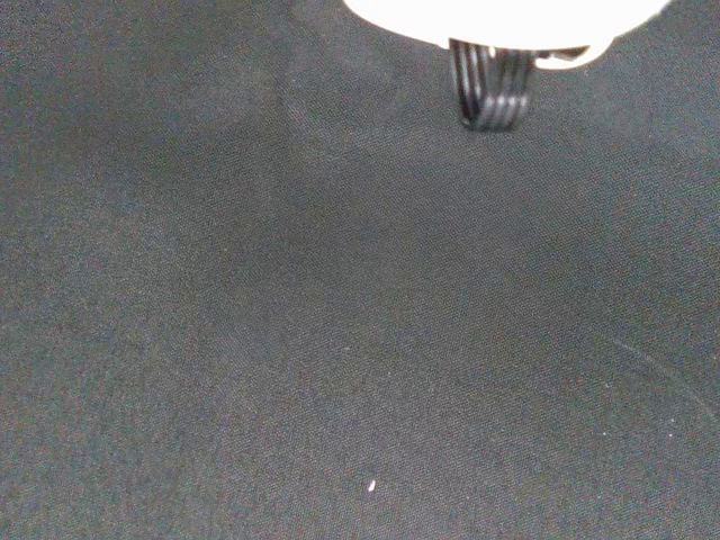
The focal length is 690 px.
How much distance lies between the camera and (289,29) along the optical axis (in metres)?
0.214

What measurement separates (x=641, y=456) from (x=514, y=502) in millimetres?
41

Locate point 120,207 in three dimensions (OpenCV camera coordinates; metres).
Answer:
(-0.075, -0.020, 0.213)

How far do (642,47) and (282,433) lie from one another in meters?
0.162

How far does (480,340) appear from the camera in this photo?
21.2 cm

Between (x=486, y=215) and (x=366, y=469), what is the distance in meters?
0.087

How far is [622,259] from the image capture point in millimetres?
212

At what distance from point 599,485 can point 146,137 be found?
174 millimetres

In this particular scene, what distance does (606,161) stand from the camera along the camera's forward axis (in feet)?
0.698

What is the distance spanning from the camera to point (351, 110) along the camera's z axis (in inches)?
8.41

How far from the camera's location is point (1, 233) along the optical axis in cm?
21.3

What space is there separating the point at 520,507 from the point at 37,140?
0.186 metres

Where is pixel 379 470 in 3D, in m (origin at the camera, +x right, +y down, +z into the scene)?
(0.005, 0.061, 0.211)

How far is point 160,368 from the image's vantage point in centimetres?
21.2

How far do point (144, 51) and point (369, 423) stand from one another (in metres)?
0.134

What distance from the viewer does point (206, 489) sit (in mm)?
211

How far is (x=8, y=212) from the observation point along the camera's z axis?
21.4 cm

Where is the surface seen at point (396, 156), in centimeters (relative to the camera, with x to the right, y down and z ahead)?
(1.0, -3.6, 21.3)
